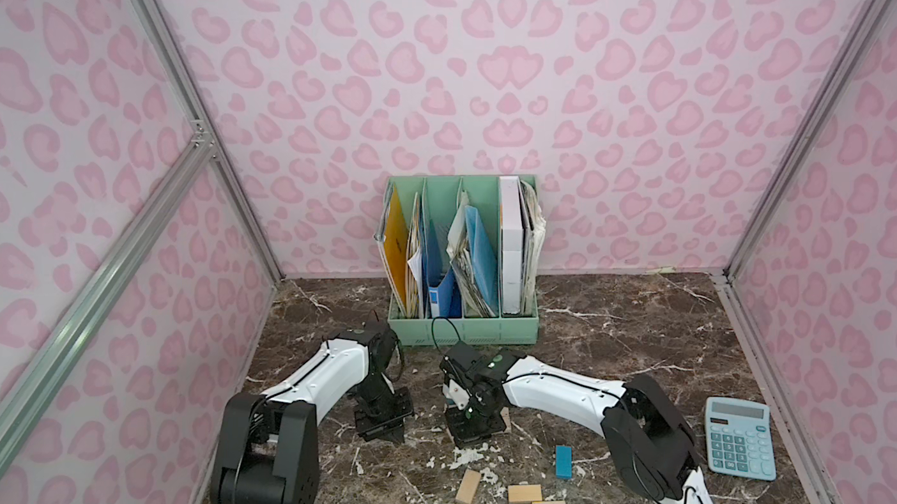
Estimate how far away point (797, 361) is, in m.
1.046
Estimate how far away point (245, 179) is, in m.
1.059
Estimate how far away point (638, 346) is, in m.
1.094
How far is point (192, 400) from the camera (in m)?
0.941
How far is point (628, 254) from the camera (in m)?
1.236
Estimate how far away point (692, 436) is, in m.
0.592
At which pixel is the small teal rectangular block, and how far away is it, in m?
(565, 455), 0.915 m
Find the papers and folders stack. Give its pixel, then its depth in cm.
(448, 257), 96.0 cm
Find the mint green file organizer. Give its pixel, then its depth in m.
(463, 250), 0.959 m
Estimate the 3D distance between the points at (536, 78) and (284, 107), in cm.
49.3
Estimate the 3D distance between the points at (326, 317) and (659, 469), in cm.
85.4
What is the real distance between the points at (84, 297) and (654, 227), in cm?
111.8
